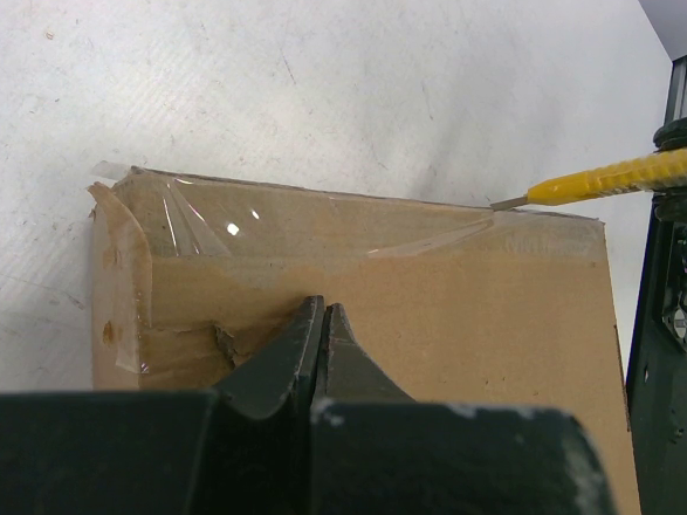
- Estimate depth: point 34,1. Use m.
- 0.164 m.
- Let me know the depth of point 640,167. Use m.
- 0.162 m.
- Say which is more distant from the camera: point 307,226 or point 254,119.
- Point 254,119.
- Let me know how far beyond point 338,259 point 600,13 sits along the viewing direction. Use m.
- 0.302 m.
